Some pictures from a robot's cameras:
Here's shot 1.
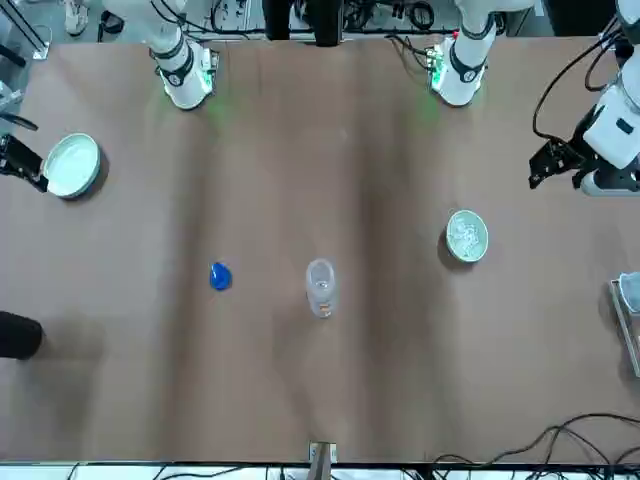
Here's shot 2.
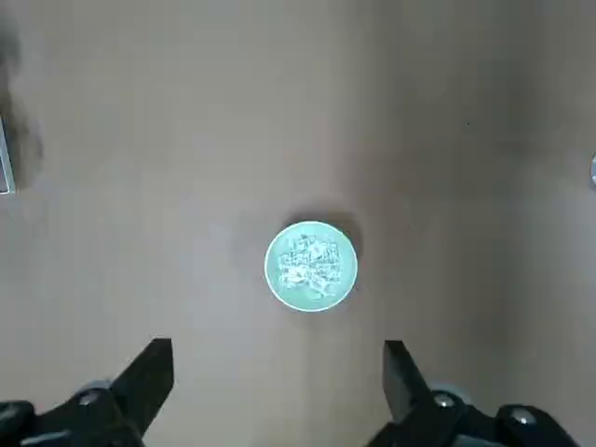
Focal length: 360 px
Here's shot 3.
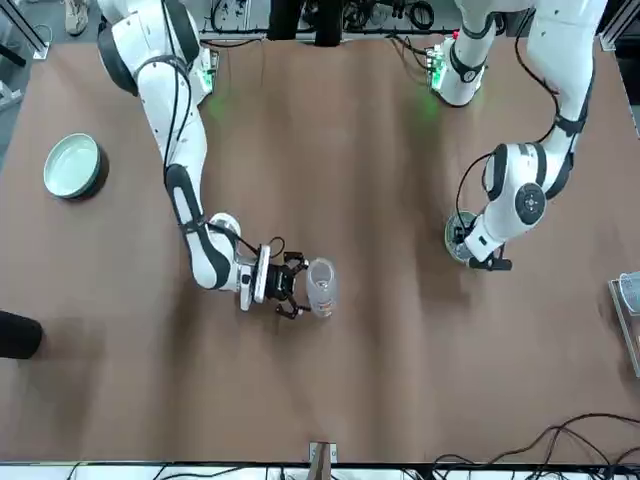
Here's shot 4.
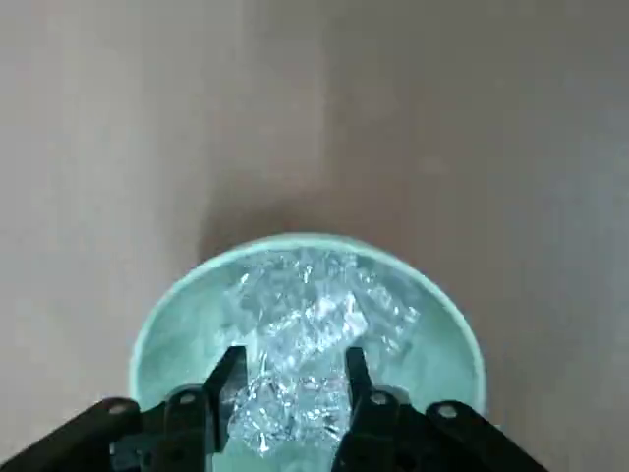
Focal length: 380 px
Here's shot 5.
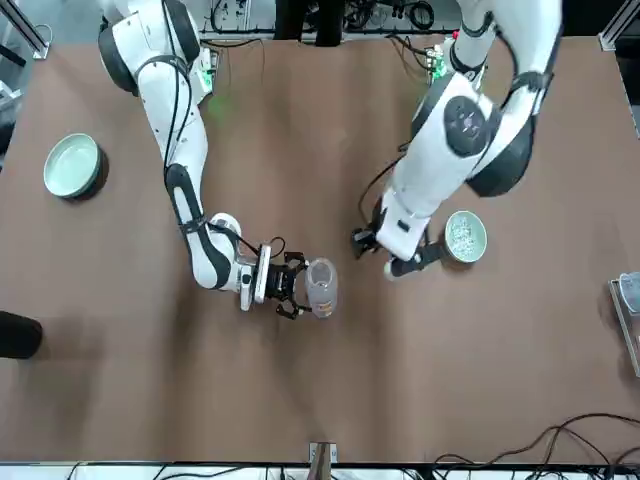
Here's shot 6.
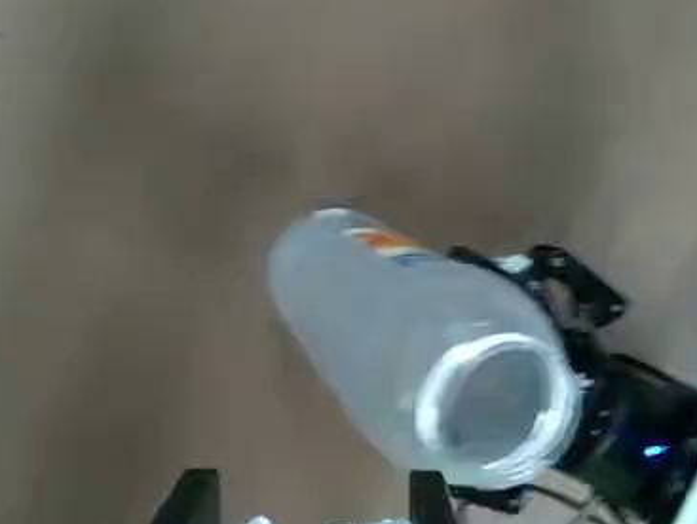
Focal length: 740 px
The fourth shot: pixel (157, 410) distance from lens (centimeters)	11.0
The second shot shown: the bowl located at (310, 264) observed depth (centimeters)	56.4
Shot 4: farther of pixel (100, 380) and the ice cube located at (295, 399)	pixel (100, 380)
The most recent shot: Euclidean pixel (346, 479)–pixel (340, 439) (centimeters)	3.0
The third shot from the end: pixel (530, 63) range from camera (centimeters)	16.5
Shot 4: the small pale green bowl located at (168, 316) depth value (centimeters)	15.6
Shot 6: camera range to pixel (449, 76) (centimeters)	49.0
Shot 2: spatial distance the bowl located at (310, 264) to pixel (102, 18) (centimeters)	49.3
